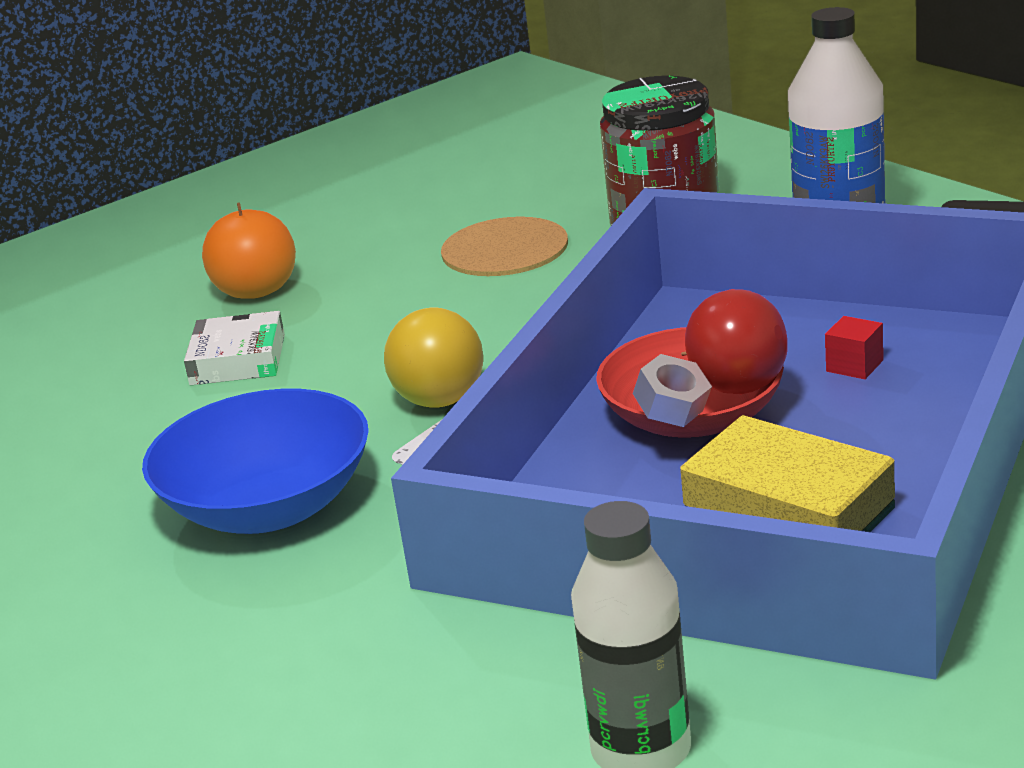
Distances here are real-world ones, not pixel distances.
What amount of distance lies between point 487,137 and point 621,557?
34.48 inches

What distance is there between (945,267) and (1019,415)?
184 millimetres

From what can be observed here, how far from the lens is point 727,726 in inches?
34.83

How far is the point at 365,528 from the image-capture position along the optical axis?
1.081 m

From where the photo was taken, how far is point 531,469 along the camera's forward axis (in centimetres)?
111.0

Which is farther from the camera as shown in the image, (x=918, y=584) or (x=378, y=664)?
(x=378, y=664)

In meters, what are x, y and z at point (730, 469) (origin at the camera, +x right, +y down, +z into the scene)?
(0.125, 0.049, 1.019)

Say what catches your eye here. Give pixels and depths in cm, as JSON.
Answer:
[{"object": "sponge", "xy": [790, 477], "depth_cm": 100.5}, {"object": "bottle", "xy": [836, 117], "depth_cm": 125.3}]

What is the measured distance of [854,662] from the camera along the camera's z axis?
91.2 centimetres

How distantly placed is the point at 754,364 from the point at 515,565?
21.4cm

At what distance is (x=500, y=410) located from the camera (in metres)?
1.074

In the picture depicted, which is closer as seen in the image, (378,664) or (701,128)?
(378,664)

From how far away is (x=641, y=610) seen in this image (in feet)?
2.672

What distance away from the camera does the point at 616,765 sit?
33.85 inches

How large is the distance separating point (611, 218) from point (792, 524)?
0.546m

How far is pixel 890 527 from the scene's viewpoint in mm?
1010

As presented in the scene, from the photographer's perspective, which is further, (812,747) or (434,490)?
(434,490)

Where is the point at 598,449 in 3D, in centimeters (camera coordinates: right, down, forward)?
(5.5, 4.1, 112.2)
